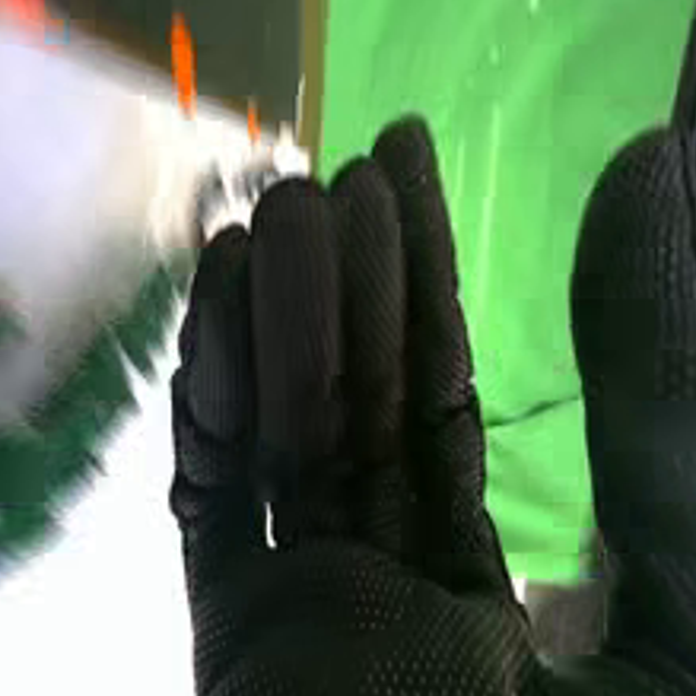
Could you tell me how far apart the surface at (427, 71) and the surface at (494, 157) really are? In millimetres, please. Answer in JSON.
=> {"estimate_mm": 272}
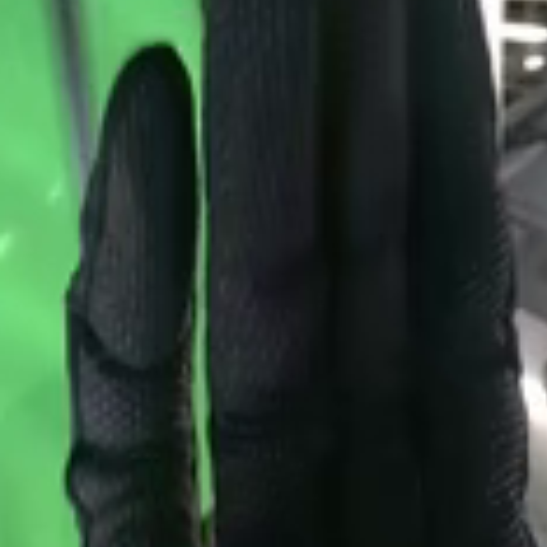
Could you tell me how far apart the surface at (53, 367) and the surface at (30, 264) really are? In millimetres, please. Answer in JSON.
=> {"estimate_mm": 131}
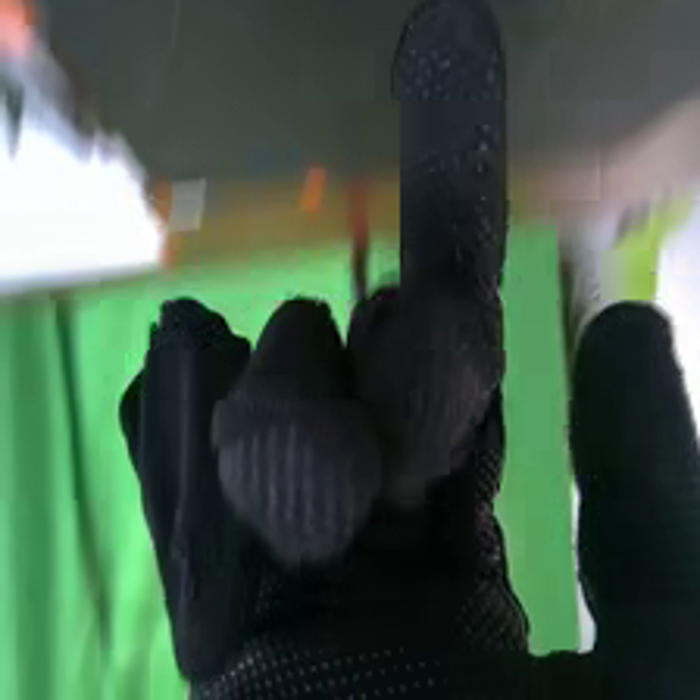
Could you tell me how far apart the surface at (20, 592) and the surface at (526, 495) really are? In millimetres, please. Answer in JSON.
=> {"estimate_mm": 1576}
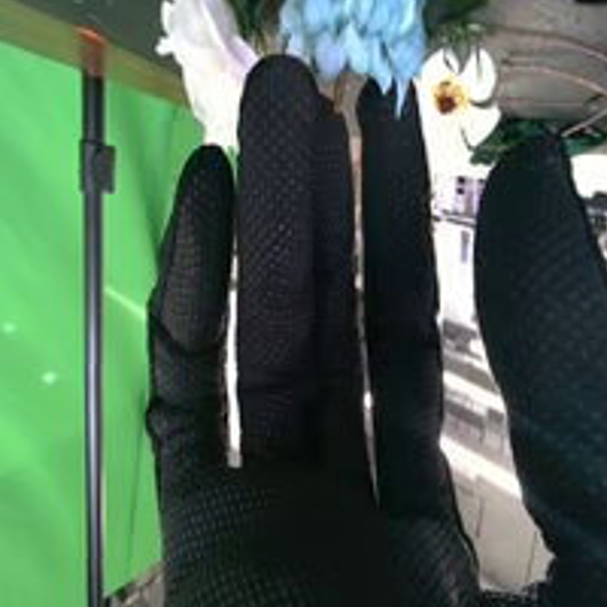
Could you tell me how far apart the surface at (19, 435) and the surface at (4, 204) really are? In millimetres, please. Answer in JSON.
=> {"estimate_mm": 358}
